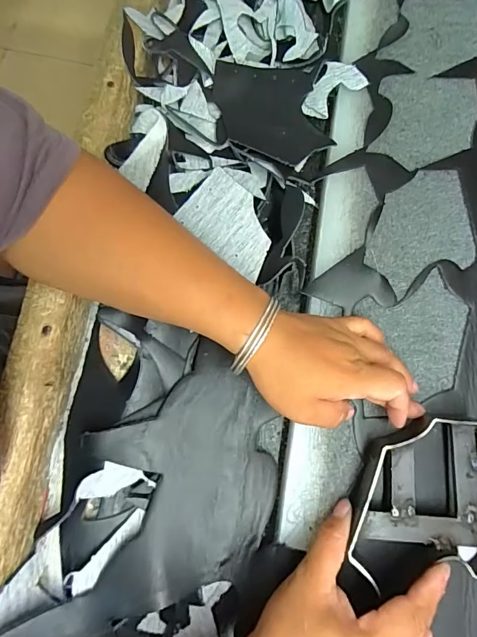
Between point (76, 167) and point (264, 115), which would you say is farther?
point (264, 115)

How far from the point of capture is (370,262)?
13.80 inches

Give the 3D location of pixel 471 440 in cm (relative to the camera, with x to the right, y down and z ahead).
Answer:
(19.4, 9.7, 31.5)

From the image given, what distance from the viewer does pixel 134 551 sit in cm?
34.6

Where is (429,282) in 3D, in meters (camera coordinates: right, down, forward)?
(0.182, -0.037, 0.346)

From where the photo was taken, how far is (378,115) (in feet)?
1.18

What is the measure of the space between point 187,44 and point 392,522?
0.46 m

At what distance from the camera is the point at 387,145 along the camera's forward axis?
0.36 meters

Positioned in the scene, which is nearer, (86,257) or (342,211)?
(86,257)

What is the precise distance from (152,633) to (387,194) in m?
0.42

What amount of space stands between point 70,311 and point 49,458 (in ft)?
0.39

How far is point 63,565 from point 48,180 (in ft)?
0.94

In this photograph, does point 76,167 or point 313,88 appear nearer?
point 76,167

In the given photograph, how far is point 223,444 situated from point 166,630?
14.6 centimetres

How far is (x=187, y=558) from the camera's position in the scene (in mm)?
349

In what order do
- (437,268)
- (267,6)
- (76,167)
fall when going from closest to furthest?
(76,167)
(437,268)
(267,6)

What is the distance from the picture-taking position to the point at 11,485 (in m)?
0.34

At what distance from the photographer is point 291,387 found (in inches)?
11.20

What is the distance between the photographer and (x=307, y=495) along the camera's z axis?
34.0cm

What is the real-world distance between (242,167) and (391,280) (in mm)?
189

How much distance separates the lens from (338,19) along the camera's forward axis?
406mm

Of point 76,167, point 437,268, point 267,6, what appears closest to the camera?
point 76,167

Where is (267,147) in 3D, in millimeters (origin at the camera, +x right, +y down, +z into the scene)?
(31, -175, 371)
